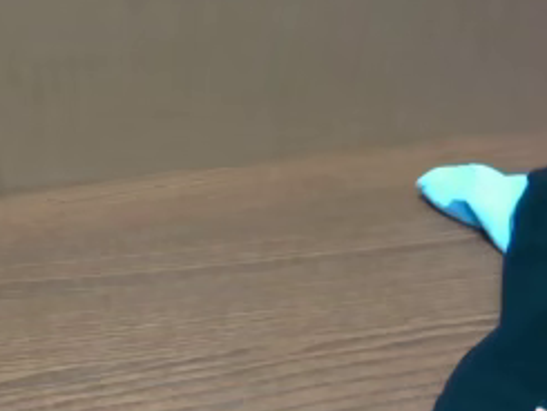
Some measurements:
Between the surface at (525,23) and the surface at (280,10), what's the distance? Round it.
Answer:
About 0.19 m
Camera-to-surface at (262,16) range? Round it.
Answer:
About 0.58 m
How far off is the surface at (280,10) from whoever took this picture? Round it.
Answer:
About 0.58 m
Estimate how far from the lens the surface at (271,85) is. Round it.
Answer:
About 0.61 m
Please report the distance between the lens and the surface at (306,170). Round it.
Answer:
About 0.62 m
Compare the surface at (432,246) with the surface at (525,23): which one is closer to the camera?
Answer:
The surface at (432,246)
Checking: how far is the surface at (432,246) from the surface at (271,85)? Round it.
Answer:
About 0.19 m
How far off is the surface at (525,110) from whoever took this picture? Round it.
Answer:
About 0.66 m
